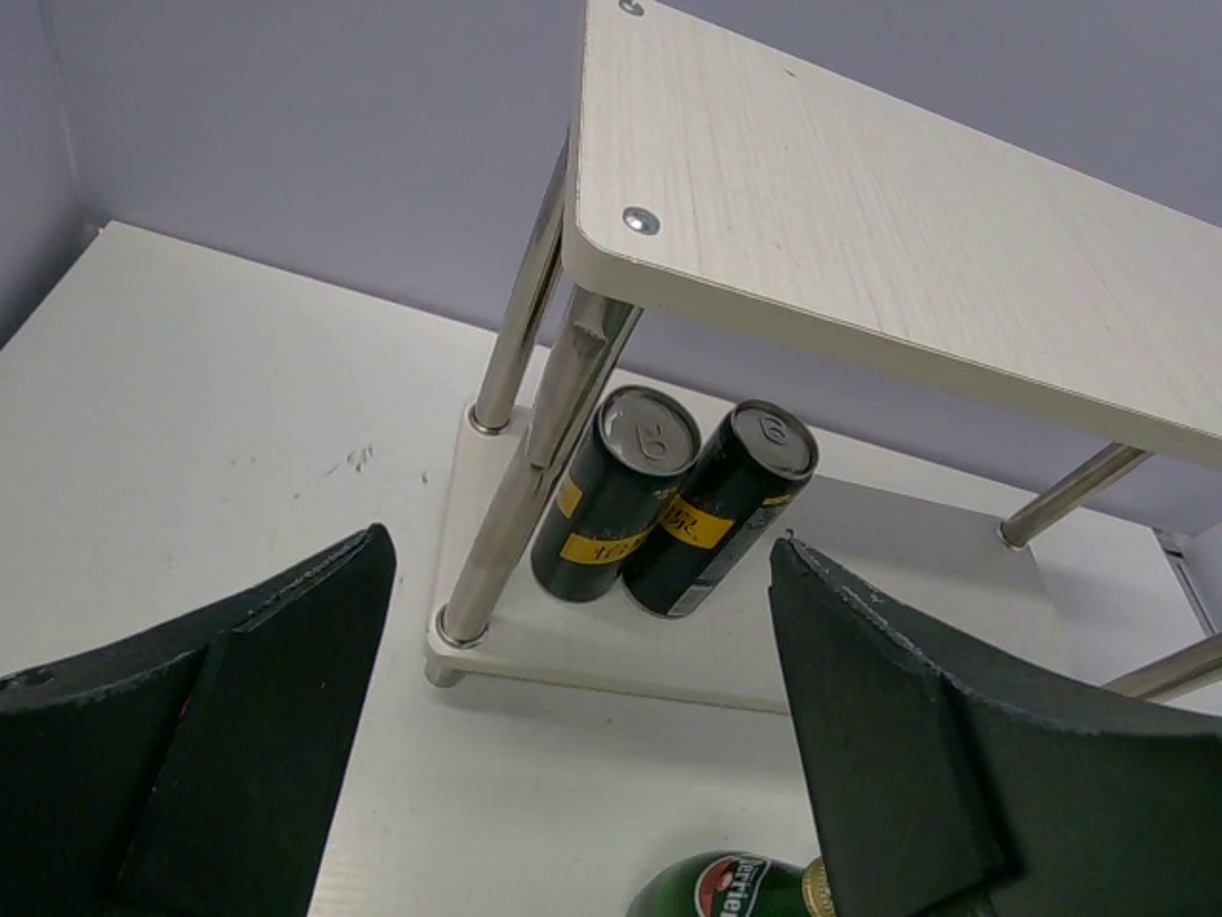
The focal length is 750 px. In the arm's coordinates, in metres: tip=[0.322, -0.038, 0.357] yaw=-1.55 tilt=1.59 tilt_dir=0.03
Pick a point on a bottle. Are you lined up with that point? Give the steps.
Bottle: at (722, 883)
Where the gripper would land if lowered vertically: (375, 891)
Error right in the picture ≈ 0.148 m
Error up in the picture ≈ -0.004 m
Picture right, in the arm's axes = (cos(yaw), sin(yaw)) = (cos(-1.55), sin(-1.55)) = (0.021, -1.000)
Picture up, in the arm's axes = (-sin(yaw), cos(yaw)) = (1.000, 0.021)
Move = error right * picture right + error up * picture up = 0.148 * (0.021, -1.000) + (-0.004) * (1.000, 0.021) = (-0.001, -0.148) m
Goal = tip + move = (0.322, -0.038) + (-0.001, -0.148) = (0.321, -0.186) m
Length of the move = sqrt((-0.001)^2 + (-0.148)^2) = 0.148 m
Lined up (within 0.02 m)? 0.148 >= 0.02, so no
